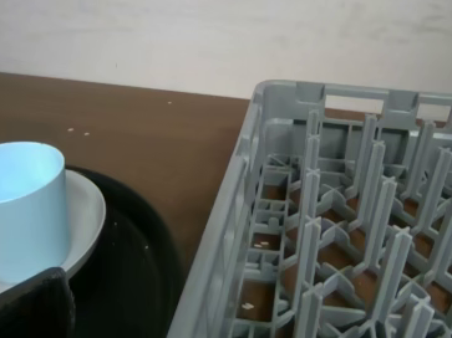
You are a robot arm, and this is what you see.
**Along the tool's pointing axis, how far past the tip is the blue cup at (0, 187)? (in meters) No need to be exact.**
approximately 0.19 meters

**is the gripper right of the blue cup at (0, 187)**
yes

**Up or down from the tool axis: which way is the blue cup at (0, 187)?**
down

